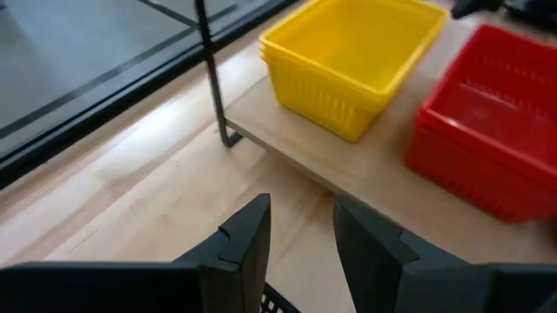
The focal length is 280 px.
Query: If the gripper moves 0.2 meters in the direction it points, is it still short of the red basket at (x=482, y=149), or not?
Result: No.
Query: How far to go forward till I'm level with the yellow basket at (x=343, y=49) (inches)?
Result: 9.9 inches.
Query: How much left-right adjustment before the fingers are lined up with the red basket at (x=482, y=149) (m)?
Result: 0.129 meters to the right.
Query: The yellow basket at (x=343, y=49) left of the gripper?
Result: No.
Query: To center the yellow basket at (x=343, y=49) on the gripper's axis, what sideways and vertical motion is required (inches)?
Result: 2.4 inches to the right / 2.5 inches up.
